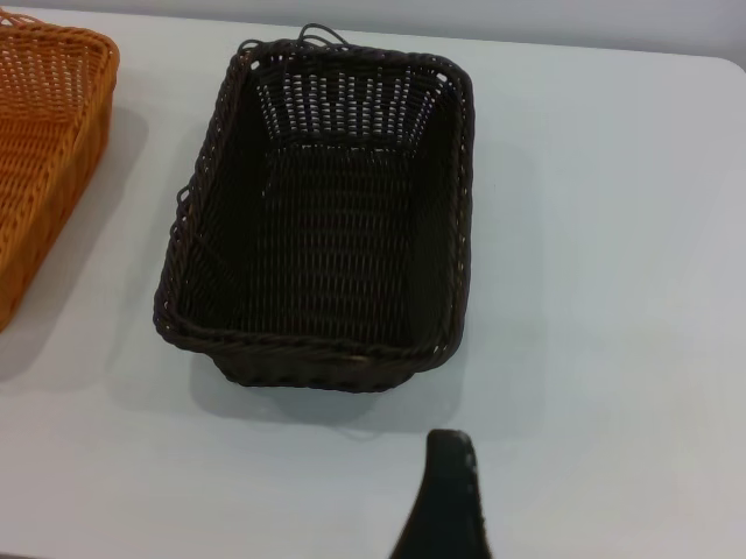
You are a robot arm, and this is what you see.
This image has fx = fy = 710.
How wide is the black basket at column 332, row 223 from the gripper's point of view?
about 20.5 centimeters
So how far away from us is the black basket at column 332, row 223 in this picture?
about 60.3 centimeters
